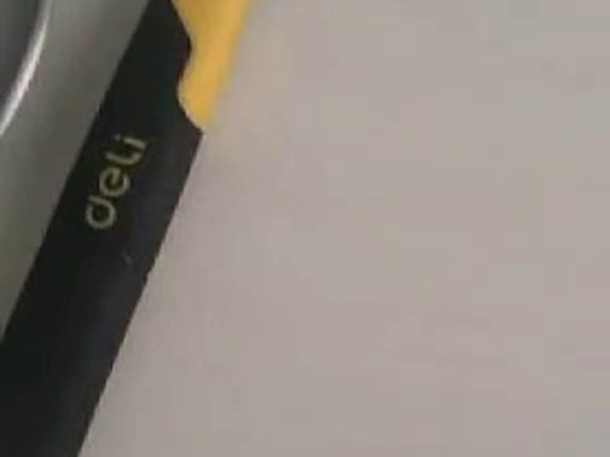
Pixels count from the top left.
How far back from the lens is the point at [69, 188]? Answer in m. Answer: 0.298
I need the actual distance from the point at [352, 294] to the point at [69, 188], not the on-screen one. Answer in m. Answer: 0.083
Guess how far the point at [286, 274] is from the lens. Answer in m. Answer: 0.310
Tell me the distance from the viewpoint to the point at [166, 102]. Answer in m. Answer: 0.298
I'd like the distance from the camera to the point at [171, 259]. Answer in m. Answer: 0.314
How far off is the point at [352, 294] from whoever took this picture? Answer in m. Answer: 0.308
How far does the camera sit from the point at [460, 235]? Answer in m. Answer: 0.306
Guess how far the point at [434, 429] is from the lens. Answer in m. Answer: 0.299
